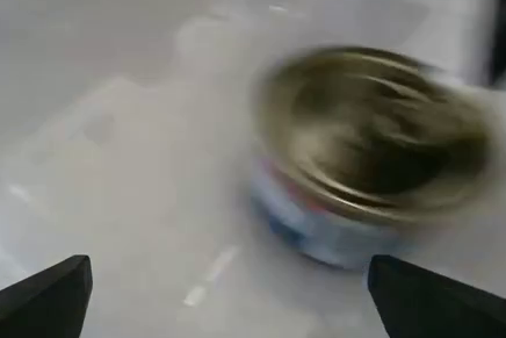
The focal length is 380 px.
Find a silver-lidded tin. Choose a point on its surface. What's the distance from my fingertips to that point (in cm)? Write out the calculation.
Where the fingertips would meet: pixel (233, 270), depth ~ 11.0 cm
Silver-lidded tin: pixel (342, 194), depth ~ 12.0 cm
Forward = object depth - fingertip depth = 12.0 - 11.0 = 1.0 cm
Right of the fingertips ~ 3.6 cm
Down from the fingertips ~ -2.2 cm
Total distance = sqrt(forward**2 + right**2 + down**2) = sqrt(1.0**2 + 3.6**2 + (-2.2)**2) = 4.3 cm
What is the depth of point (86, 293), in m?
0.103
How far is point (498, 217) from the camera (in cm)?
16.8
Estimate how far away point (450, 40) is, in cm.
24.2
